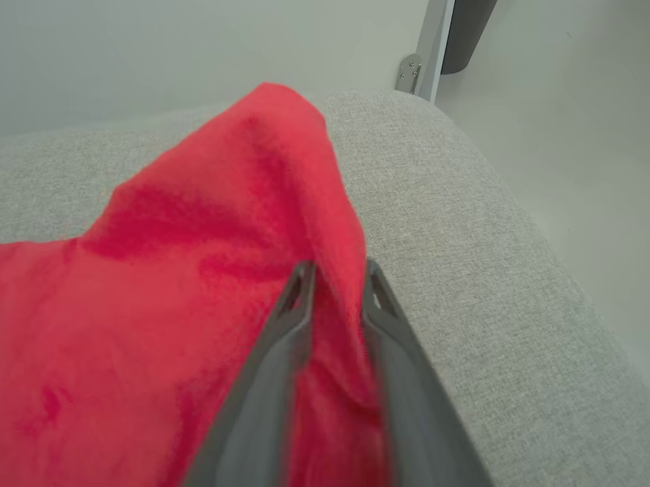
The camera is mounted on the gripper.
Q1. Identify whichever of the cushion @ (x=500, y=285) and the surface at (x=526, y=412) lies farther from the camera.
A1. The cushion @ (x=500, y=285)

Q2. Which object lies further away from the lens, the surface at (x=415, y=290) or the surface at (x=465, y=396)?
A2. The surface at (x=415, y=290)

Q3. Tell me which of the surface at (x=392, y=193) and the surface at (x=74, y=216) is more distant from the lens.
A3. The surface at (x=392, y=193)

